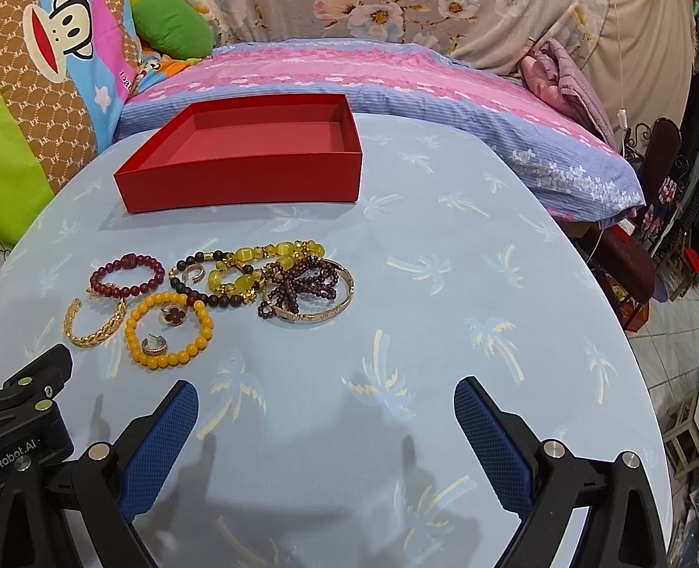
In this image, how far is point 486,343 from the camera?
200 millimetres

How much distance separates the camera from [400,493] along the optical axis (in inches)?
5.28

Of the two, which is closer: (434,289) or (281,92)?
(434,289)

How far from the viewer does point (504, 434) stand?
0.08 metres

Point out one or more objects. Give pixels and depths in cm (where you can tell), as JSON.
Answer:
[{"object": "thin gold bangle", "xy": [320, 315]}, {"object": "pale blue palm-print cloth", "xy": [453, 238], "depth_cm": 27.3}, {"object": "dark clover-shaped ring", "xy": [172, 316]}]

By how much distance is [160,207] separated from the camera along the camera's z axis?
272mm

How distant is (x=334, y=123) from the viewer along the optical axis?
44.8 centimetres

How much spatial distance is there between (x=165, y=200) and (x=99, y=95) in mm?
406

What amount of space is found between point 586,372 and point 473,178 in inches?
10.29

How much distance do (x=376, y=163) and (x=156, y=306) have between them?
0.923 ft

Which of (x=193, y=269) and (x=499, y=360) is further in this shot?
(x=193, y=269)

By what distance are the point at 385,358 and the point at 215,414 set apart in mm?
105

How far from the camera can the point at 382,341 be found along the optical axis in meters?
0.20

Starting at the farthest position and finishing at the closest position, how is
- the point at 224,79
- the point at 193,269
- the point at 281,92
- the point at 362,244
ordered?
1. the point at 224,79
2. the point at 281,92
3. the point at 362,244
4. the point at 193,269

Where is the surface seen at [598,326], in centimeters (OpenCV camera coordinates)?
(22.3, 3.4, 21.8)

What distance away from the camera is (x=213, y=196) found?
0.27 meters

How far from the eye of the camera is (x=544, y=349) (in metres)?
0.20

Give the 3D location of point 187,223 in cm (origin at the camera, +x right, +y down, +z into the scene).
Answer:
(-14.9, -5.8, 26.4)
